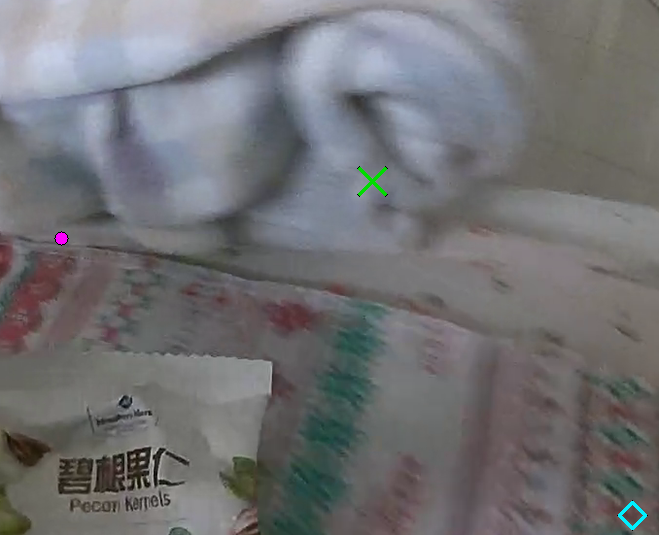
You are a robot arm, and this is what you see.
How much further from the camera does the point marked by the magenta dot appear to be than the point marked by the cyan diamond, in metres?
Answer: Approx. 0.063 metres
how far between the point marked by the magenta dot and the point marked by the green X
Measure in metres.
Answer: Approx. 0.124 metres
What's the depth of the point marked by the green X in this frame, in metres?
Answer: Approx. 0.165 metres
